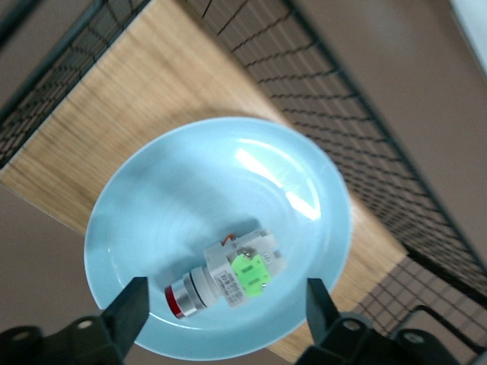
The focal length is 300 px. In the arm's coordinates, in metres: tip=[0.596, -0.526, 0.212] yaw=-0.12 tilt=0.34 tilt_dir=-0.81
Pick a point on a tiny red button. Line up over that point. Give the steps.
Tiny red button: pixel (221, 279)
Where the gripper would land: (216, 265)
Gap right in the image ≈ 0.001 m
Gap up in the image ≈ -0.009 m
Image right, in the arm's axes = (cos(yaw), sin(yaw)) = (cos(-0.12), sin(-0.12)) = (0.993, -0.120)
Image up, in the arm's axes = (-sin(yaw), cos(yaw)) = (0.120, 0.993)
Move = gap right · image right + gap up · image up = 0.001 · (0.993, -0.120) + (-0.009) · (0.120, 0.993) = (0.000, -0.009) m
Goal = tip + move = (0.596, -0.526) + (0.000, -0.009) = (0.596, -0.535) m
Distance to move = √(0.000² + (-0.009)²) = 0.009 m
Lined up before the move (within 0.02 m)? 0.009 < 0.02, so yes
